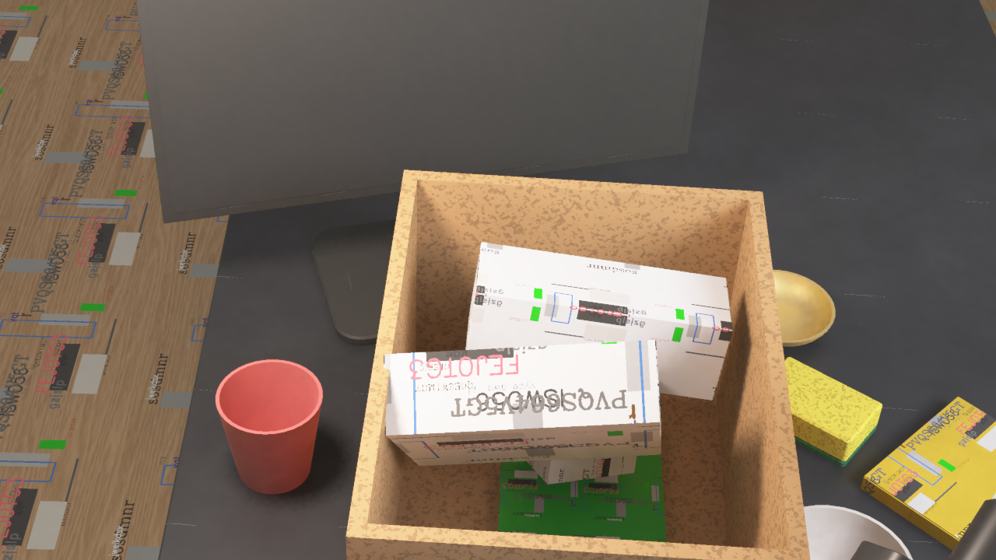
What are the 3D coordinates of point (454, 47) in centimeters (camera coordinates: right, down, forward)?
(-3.8, -20.4, 140.0)

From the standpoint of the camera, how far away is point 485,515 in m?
1.331

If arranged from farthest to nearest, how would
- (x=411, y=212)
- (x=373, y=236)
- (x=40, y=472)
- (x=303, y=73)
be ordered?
(x=40, y=472), (x=373, y=236), (x=303, y=73), (x=411, y=212)

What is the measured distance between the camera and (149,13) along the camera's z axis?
129.9cm

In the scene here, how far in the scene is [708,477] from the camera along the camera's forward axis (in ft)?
4.509

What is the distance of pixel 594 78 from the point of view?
1.464 metres

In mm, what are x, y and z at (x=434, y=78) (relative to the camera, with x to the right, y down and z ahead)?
(-56, -179, 1415)

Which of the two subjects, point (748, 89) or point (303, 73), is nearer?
point (303, 73)

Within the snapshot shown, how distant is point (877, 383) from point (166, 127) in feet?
2.248

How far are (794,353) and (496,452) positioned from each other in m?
0.395

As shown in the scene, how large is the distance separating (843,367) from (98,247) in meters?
1.526

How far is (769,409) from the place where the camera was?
45.21 inches

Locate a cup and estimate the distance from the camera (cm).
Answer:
[271, 409], 136.7 cm

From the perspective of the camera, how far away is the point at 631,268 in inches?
50.88

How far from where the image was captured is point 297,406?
1360mm

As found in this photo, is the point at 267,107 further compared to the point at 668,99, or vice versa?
the point at 668,99

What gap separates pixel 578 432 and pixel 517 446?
76 millimetres

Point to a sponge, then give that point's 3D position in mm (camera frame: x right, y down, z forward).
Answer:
[829,413], at (291, 117, 1397)

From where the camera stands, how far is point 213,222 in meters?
2.711
